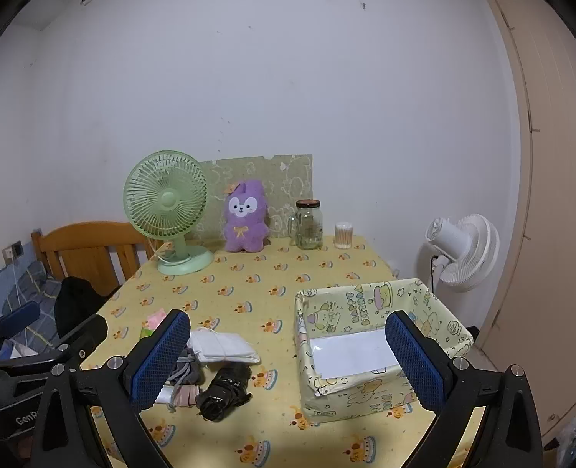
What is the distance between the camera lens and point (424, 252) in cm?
84.6

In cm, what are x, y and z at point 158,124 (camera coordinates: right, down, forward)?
(-44.5, -38.4, 66.8)

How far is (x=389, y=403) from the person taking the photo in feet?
0.660

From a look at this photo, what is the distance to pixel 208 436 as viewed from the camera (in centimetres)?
18.6

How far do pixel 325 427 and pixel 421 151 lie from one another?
33.94 inches

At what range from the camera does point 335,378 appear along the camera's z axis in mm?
175

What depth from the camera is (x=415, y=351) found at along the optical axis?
76mm

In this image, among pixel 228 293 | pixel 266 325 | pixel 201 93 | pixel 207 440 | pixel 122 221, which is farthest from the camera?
pixel 122 221

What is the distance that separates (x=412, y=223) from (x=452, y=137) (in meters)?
0.395

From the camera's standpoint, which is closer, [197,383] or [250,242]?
[197,383]

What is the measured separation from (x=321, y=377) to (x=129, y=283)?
57.9 cm

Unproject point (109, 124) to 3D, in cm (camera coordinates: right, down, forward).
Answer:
(-67.9, -43.1, 64.2)

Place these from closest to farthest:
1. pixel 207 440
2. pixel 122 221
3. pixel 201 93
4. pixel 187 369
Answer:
pixel 207 440 → pixel 187 369 → pixel 201 93 → pixel 122 221

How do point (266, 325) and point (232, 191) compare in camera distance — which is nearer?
point (266, 325)

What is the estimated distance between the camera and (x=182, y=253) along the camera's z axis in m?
0.630

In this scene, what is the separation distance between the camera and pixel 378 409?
20.2 centimetres

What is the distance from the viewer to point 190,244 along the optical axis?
30.03 inches

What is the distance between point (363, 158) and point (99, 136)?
3.301 feet

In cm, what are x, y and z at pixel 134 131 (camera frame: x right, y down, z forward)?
(-55.3, -37.9, 66.5)

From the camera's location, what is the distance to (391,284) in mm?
321

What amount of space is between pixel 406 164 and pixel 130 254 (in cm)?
109.9

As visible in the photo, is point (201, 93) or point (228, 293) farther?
point (201, 93)

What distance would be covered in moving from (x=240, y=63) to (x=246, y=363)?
2.692ft
